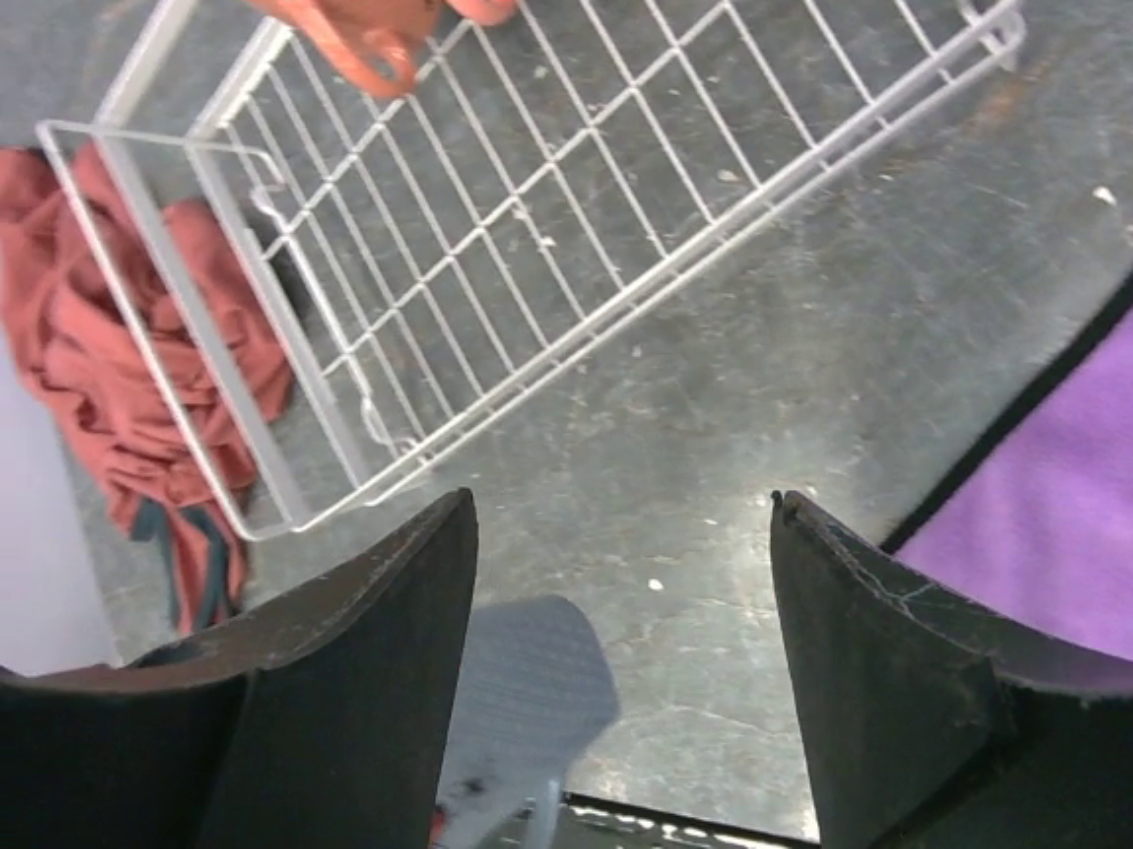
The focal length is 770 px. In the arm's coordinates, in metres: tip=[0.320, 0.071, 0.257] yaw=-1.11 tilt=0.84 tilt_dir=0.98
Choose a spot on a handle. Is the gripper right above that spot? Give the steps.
Handle: pixel (304, 8)
Where the gripper would land: (877, 383)
Offset right in the image ≈ -0.222 m
Offset up in the image ≈ 0.162 m
Image right, in the arm's axes = (cos(yaw), sin(yaw)) = (cos(-1.11), sin(-1.11)) = (0.445, -0.896)
Image up, in the arm's axes = (-sin(yaw), cos(yaw)) = (0.896, 0.445)
Move = offset right × image right + offset up × image up = -0.222 × (0.445, -0.896) + 0.162 × (0.896, 0.445) = (0.046, 0.271) m
New position = tip + move = (0.320, 0.071) + (0.046, 0.271) = (0.366, 0.342) m
Distance to move = √(0.046² + 0.271²) = 0.275 m
Lined up (within 0.02 m)? 0.275 ≥ 0.02, so no
